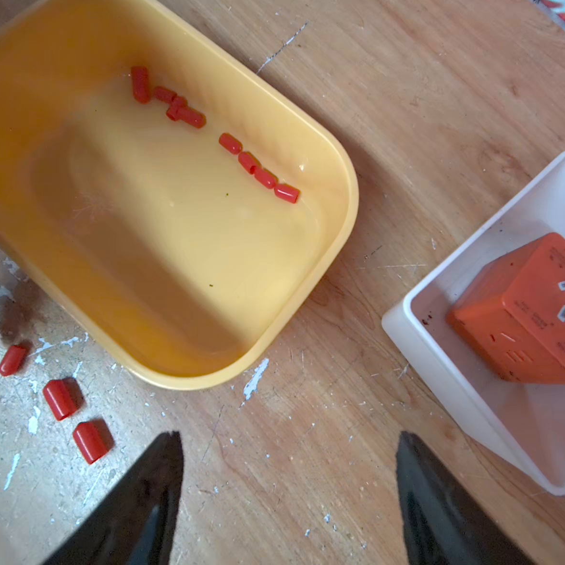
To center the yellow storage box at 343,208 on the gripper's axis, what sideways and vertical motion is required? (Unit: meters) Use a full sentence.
The alignment correction needed for the yellow storage box at 343,208 in the tool frame is 0.028 m right and 0.028 m up.
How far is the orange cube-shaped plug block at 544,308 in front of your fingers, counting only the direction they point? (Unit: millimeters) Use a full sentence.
The axial distance from the jaws to the orange cube-shaped plug block at 544,308 is 88 mm.
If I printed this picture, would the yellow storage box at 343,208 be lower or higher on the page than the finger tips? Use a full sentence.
In the picture, the yellow storage box at 343,208 appears higher than the finger tips.
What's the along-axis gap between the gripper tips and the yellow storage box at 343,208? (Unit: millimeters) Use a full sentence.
Along the tool axis, the yellow storage box at 343,208 sits beyond the tool tip by 140 mm.
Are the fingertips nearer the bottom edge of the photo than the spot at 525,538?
No.
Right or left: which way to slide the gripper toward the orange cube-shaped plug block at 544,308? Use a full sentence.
To bring the tool in line with the orange cube-shaped plug block at 544,308, nudge it right.
